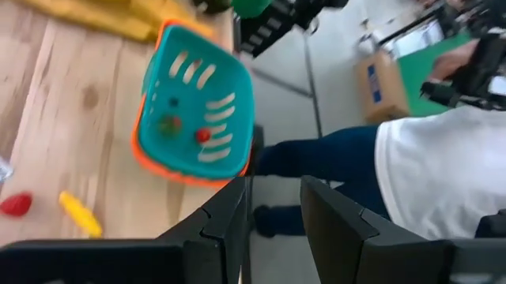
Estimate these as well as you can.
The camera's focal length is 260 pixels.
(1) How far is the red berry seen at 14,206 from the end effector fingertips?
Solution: 12.1 in
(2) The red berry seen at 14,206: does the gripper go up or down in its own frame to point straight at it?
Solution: down
